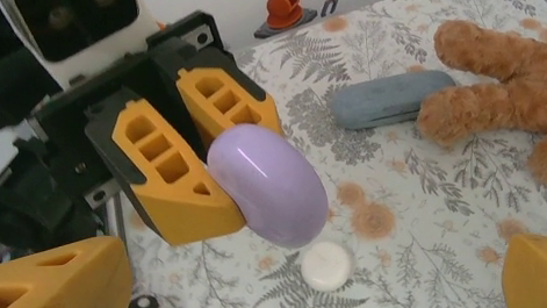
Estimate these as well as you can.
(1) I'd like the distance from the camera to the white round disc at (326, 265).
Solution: 45.9 cm or so.
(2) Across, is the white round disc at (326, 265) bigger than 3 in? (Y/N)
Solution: N
